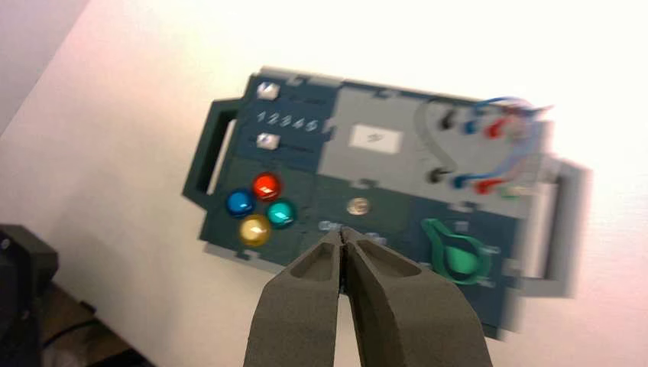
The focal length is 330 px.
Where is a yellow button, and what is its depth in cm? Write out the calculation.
Location: (254, 229)
Edges: (255, 214), (255, 246)
Size in pixels = 246 - 214 = 32 px
True size ≈ 3.3 cm
Depth = focal length × true size / size in pixels = 330 × 3.3 / 32 = 34.0 cm
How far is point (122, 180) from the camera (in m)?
0.489
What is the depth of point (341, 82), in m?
0.359
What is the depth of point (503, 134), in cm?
31.5
